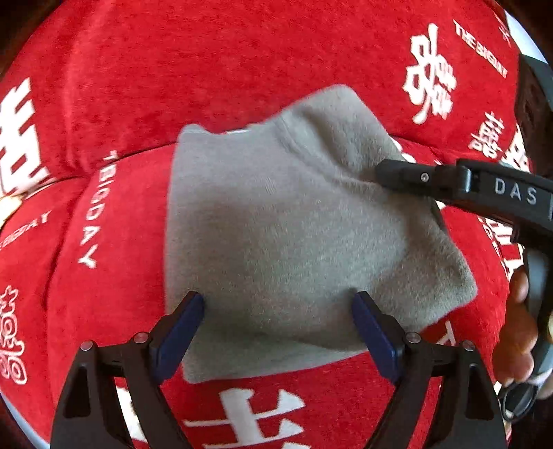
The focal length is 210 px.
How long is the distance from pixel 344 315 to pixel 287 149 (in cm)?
16.4

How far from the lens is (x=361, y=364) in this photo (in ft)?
0.49

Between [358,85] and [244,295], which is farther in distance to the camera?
[358,85]

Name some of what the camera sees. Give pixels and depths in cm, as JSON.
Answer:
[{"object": "red cover", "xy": [214, 69], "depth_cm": 19.0}]

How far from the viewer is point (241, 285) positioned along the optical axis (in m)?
0.14

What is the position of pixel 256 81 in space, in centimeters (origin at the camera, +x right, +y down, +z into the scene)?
(-2.7, -19.2, 21.6)

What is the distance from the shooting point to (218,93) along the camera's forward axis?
0.723ft

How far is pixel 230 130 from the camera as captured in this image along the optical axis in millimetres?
282

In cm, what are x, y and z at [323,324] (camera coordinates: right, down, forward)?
(3.0, 5.9, 13.1)

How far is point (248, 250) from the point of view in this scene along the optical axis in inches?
6.03

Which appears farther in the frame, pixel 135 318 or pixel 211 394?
pixel 135 318

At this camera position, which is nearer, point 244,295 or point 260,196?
point 244,295

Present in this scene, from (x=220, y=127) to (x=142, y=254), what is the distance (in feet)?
0.66

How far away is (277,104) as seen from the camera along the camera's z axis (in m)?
0.25

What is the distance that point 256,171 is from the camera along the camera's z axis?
19.2cm

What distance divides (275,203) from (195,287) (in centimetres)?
8.9

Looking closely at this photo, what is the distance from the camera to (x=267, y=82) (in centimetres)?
21.9

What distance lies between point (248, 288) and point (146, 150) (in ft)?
0.93
